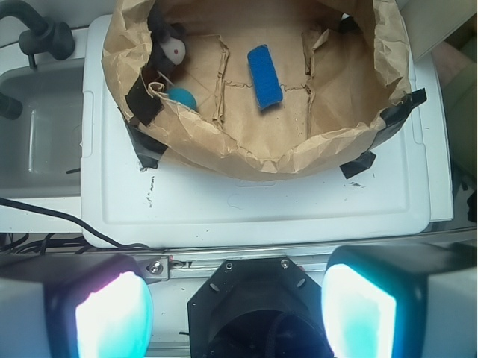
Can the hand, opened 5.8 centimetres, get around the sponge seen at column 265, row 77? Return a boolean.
True
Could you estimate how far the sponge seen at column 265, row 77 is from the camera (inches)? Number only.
10.9
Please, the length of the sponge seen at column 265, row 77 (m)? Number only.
0.073
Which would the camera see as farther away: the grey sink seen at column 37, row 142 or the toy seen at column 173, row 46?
grey sink
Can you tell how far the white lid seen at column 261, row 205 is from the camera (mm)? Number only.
284
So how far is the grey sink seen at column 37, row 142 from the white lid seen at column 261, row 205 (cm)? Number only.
35.7
